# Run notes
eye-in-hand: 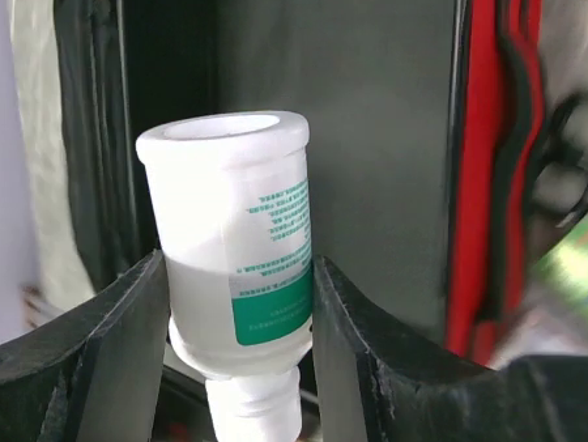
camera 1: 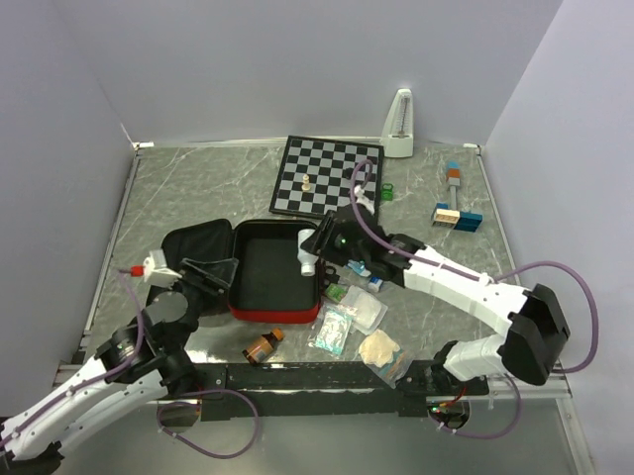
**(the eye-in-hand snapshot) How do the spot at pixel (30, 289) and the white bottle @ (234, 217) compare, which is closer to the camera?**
white bottle @ (234, 217)

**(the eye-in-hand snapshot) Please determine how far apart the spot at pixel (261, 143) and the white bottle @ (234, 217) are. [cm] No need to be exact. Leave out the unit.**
2

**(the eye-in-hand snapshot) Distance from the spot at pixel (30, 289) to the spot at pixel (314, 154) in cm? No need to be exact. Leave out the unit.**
53

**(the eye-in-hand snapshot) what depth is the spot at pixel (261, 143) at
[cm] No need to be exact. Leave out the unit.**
12

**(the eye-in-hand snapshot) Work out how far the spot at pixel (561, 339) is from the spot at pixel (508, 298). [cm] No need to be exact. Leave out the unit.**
4

